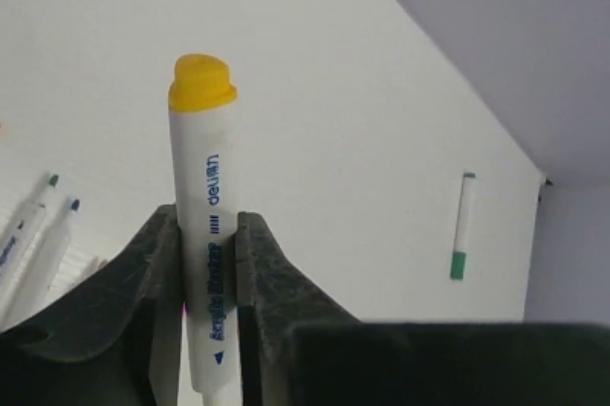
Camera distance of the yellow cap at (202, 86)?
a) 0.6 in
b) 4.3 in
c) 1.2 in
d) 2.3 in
b) 4.3 in
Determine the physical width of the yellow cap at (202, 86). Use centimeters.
1.1 cm
